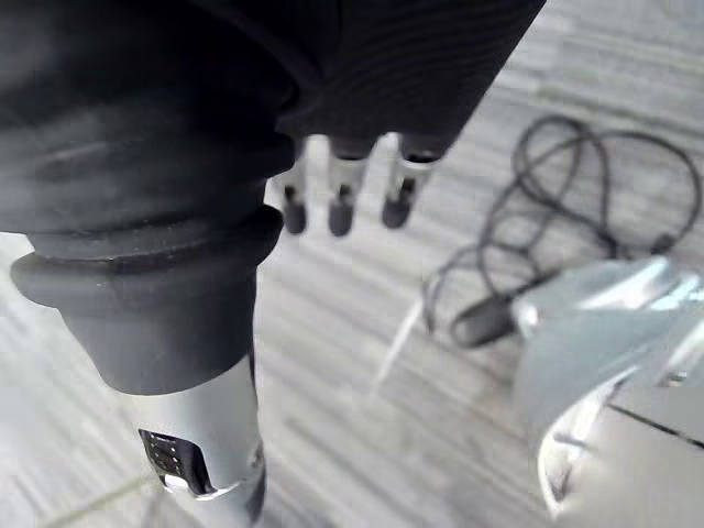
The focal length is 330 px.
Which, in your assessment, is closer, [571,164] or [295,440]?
[571,164]

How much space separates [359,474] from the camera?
63.5 cm

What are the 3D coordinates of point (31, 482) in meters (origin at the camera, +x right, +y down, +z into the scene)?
(-1.072, 0.706, 1.117)

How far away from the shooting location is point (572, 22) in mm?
518

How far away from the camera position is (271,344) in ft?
2.380

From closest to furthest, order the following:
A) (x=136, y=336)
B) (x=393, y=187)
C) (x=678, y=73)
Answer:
(x=136, y=336) → (x=393, y=187) → (x=678, y=73)

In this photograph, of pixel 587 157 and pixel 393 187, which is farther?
pixel 587 157

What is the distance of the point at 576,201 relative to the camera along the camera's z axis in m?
0.510

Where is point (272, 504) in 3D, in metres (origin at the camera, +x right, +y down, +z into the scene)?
(-0.150, 0.485, 0.710)

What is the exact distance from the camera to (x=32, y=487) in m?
1.115

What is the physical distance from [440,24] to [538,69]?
2.071 feet

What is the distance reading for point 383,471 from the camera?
61.6cm

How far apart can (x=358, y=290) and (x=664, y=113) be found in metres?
0.540

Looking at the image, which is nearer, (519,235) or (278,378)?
(519,235)

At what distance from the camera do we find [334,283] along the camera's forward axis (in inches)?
26.30

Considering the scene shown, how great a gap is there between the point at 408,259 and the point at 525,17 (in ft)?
1.809

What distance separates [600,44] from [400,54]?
2.175 ft

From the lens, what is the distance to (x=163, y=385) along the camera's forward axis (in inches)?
2.42

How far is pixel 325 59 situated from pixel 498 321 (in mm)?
561

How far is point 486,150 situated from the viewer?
0.561m

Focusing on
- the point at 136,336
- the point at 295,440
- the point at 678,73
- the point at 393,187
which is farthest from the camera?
the point at 295,440

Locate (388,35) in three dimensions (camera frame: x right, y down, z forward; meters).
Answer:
(0.009, -0.045, 0.062)

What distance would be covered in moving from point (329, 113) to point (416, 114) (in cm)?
2.4
